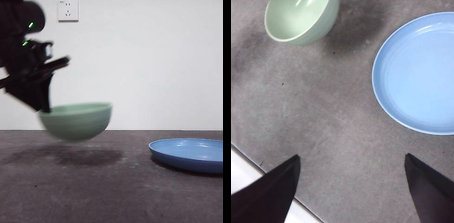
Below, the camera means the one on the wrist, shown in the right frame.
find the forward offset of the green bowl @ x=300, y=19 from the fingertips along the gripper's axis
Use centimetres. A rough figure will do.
Approx. 33 cm.
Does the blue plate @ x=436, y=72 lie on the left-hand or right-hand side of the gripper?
Right.
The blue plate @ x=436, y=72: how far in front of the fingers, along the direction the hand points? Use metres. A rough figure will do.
Approx. 0.22 m.
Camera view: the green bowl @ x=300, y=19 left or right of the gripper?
Left.
